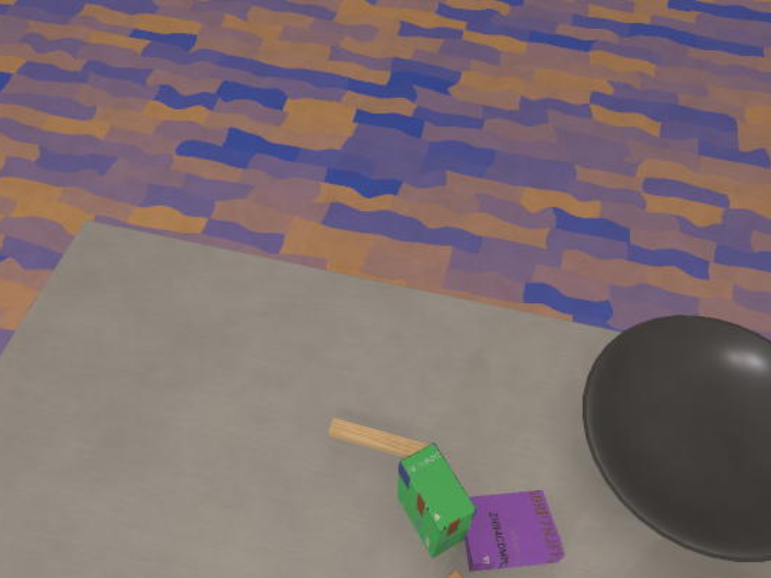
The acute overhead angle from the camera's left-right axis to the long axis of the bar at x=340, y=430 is 17°.
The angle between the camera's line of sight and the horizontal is 55°.
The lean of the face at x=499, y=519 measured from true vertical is 65°.
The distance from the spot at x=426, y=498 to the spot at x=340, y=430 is 0.116 m.
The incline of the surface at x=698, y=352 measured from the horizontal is 46°.
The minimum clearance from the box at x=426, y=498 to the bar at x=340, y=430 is 0.013 m.
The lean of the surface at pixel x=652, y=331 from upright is 28°.
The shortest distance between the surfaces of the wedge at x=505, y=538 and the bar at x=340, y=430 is 0.032 m.
